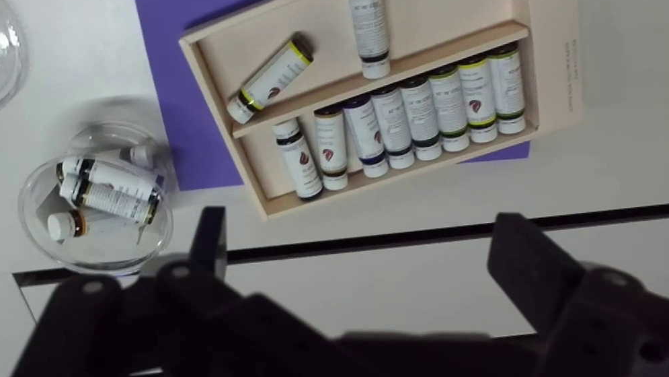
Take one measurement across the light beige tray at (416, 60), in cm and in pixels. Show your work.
Actual size ≈ 28.6 cm
Edge pixels: (220, 131), (576, 4)
Size in the image = √((576 - 220)² + (131 - 4)²) = 378 px
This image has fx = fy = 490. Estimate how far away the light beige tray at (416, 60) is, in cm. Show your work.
Depth = focal length × actual size / size in the image = 490 × 28.6 / 378 = 37.1 cm
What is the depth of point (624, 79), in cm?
43.2
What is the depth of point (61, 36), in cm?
38.7
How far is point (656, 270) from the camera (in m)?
0.554
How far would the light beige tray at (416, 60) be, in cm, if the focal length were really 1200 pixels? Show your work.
Depth = focal length × actual size / size in the image = 1200 × 28.6 / 378 = 90.8 cm
